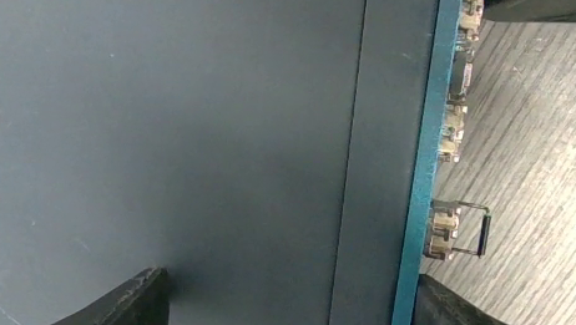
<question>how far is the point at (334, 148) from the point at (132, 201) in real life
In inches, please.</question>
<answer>2.3 in</answer>
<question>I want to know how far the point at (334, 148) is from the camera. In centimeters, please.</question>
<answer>12.6 cm</answer>
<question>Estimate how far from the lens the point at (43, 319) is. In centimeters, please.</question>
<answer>16.2 cm</answer>
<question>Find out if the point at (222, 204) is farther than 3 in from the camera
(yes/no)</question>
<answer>yes</answer>
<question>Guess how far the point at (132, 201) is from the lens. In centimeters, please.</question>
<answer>14.5 cm</answer>
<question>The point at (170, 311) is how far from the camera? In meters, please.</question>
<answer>0.146 m</answer>
